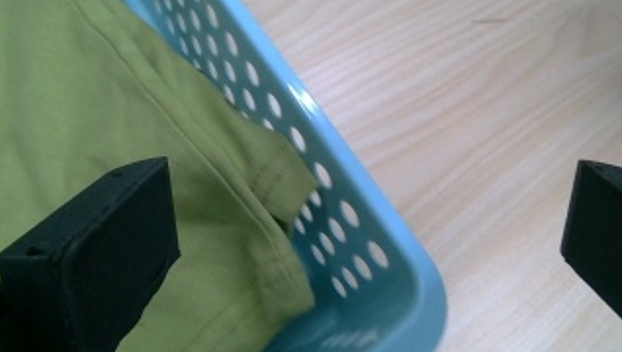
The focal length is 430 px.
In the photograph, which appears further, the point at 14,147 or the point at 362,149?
the point at 362,149

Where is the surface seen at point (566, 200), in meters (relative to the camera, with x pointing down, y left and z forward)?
(0.014, -0.143, 0.231)

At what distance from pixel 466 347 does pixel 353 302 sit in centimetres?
7.1

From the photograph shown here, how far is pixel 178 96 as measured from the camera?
0.530ft

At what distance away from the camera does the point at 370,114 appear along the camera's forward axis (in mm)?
235

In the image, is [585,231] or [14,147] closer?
[585,231]

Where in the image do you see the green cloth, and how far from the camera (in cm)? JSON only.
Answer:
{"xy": [42, 116], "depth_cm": 17.1}

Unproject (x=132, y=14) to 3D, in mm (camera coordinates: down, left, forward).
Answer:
(-72, 79, 188)

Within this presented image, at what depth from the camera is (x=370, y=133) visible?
9.05 inches

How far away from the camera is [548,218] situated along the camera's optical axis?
0.738ft

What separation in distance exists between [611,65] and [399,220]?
0.862 feet

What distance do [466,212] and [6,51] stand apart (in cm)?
22.5

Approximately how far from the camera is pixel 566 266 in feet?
0.702

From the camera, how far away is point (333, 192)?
0.136 metres

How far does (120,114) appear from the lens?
0.530 ft

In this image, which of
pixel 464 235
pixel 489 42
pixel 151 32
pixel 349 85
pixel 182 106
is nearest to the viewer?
pixel 182 106

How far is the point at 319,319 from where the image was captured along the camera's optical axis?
17.5 centimetres

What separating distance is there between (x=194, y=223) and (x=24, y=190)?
0.231 ft
